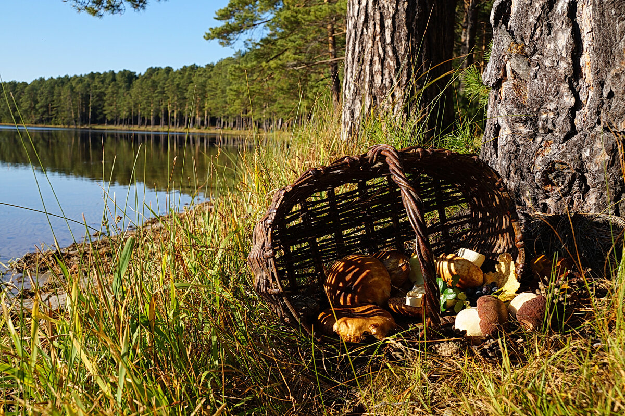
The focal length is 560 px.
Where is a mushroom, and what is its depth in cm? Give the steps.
Position in the image: (357, 322)
Endpoints: (319, 321), (394, 322)
Size in the image = √((394 − 319)² + (322 − 321)²) = 75 px
Physical size ≈ 10.9 cm
Depth = focal length × physical size ÷ size in the image = 560 × 10.9 ÷ 75 = 81.4 cm
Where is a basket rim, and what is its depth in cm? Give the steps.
Position in the image: (328, 175)
Endpoints: (250, 252), (488, 165)
Size in the image = √((488 − 250)² + (252 − 165)²) = 253 px
Physical size ≈ 37.5 cm
Depth = focal length × physical size ÷ size in the image = 560 × 37.5 ÷ 253 = 83.0 cm
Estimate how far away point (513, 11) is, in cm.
103.2
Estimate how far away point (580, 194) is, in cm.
98.0
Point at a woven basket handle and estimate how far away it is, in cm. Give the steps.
Position in the image: (416, 225)
Endpoints: (387, 144), (438, 327)
Size in the image = √((438 − 387)² + (327 − 144)²) = 190 px
Physical size ≈ 24.8 cm
Depth = focal length × physical size ÷ size in the image = 560 × 24.8 ÷ 190 = 73.1 cm
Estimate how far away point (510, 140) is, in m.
1.05
